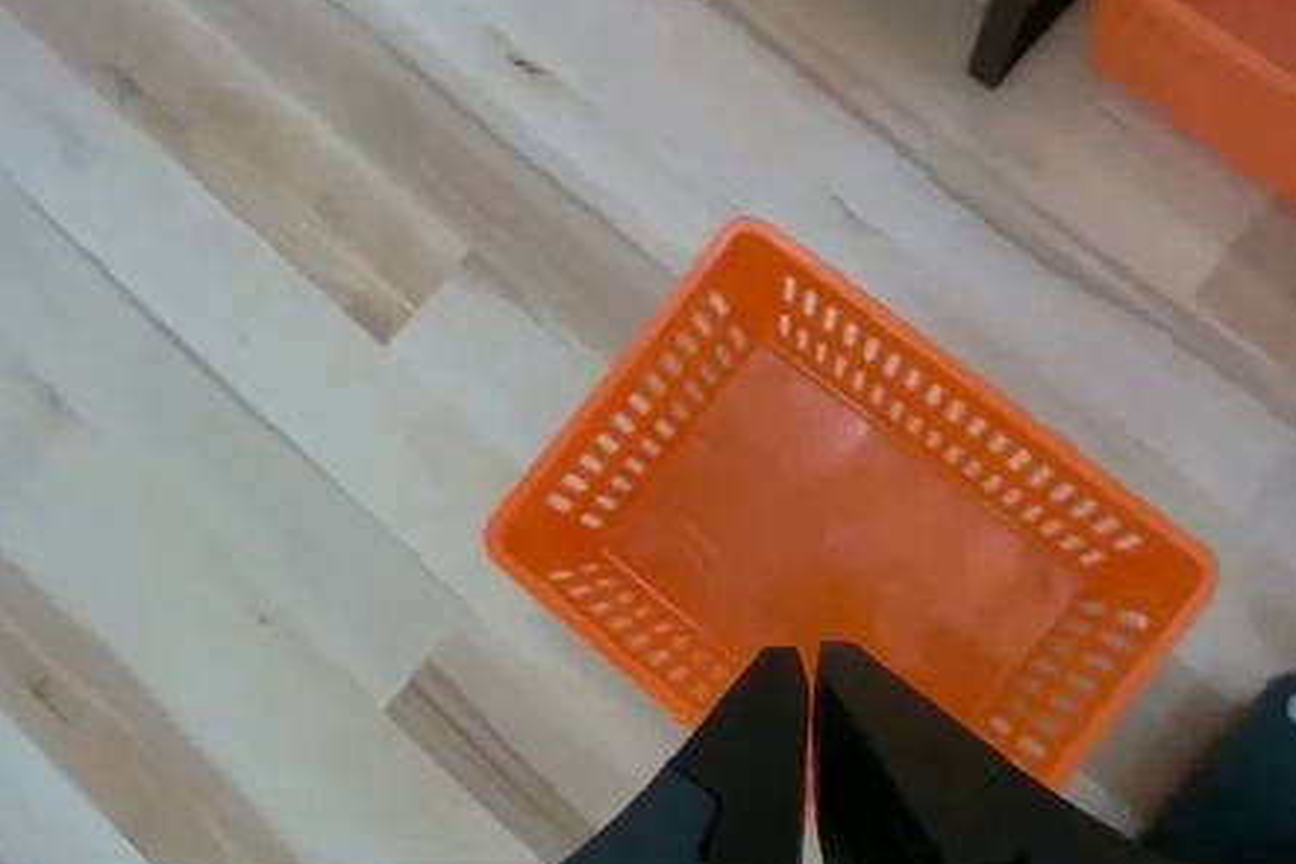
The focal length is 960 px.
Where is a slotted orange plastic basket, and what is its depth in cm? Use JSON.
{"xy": [792, 492], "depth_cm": 29.9}
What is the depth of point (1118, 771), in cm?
28.6
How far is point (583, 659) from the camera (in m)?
0.304
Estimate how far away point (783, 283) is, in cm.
26.4
